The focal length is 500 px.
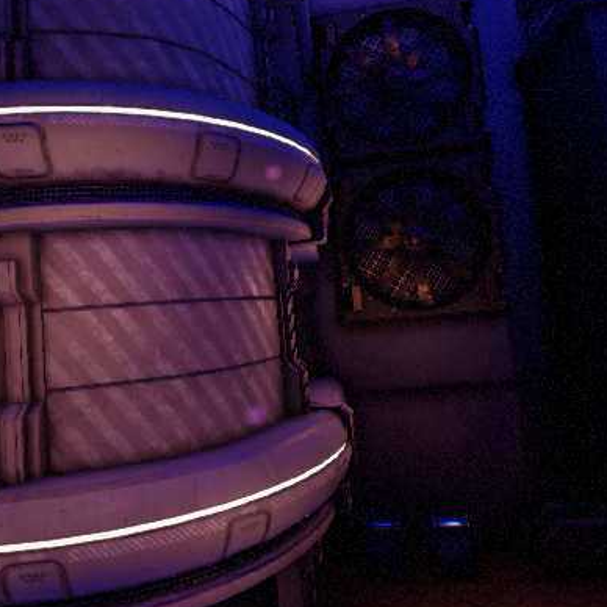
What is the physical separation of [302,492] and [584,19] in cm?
1245

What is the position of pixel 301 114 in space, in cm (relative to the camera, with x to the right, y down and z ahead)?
(-11, -542, 1408)

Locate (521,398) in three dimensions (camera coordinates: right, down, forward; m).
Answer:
(5.65, 2.43, 13.75)

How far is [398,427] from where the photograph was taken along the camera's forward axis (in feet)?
45.2

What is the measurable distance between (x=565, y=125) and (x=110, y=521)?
46.0 feet

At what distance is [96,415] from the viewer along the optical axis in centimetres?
621

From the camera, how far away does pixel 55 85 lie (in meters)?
5.42

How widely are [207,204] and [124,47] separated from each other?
252cm

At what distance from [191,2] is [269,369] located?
5752 millimetres

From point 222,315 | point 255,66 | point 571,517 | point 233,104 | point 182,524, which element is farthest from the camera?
point 571,517

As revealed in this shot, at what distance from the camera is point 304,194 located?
8000 mm

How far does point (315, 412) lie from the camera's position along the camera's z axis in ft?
28.7

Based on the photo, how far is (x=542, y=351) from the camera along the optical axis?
589 inches

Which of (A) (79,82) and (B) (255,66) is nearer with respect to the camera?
(A) (79,82)

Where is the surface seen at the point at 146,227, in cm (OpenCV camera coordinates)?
(-210, -102, 645)

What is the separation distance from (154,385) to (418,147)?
9539 millimetres

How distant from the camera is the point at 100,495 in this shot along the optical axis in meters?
5.45

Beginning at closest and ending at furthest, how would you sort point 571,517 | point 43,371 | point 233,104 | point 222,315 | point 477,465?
point 43,371
point 233,104
point 222,315
point 571,517
point 477,465

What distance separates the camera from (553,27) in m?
12.9

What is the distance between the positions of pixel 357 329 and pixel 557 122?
7831mm

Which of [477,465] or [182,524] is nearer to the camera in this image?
[182,524]

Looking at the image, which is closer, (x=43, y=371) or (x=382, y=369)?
(x=43, y=371)

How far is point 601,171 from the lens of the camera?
12.1 meters
